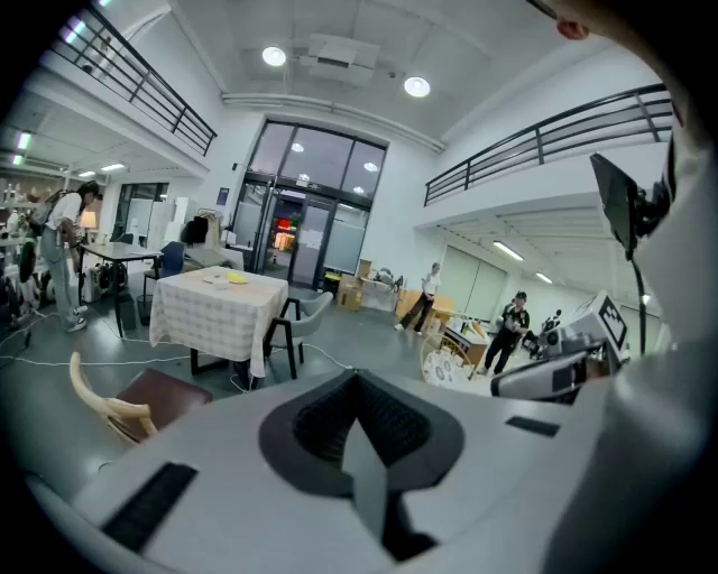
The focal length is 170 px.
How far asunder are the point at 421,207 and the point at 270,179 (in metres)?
3.861

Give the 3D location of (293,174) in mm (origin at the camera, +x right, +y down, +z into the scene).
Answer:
(-1668, -2963, 3850)

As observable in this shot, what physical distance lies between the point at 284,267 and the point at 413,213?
3.983 meters

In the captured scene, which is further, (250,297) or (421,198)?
(421,198)

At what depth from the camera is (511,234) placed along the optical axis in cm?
270.3

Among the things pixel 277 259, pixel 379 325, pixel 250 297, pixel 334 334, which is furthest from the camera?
pixel 277 259

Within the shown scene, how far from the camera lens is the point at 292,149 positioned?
372.2 centimetres

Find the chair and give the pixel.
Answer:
(157,398)

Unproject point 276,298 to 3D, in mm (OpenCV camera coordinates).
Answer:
(-556, 87, 1113)

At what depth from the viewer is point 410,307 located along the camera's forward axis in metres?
4.141

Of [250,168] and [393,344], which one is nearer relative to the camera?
[393,344]

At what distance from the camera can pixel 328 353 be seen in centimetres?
183.5

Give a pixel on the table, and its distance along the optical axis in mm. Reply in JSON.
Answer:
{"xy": [212, 303], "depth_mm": 723}

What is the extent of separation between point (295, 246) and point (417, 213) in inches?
132.22

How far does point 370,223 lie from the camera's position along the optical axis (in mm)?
4124

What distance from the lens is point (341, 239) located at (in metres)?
4.353

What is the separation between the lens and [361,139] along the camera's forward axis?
3.905m

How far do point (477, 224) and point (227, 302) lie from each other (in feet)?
14.262

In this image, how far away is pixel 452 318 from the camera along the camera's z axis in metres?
4.790
